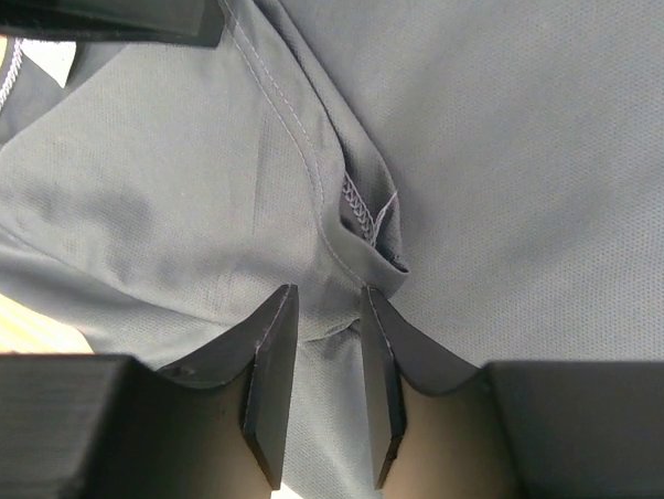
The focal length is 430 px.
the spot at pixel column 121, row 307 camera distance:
7.7 in
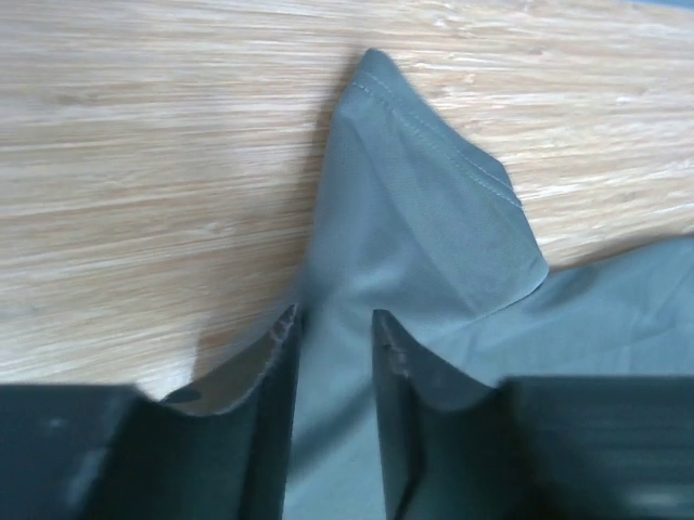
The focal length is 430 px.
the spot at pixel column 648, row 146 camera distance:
11.3 in
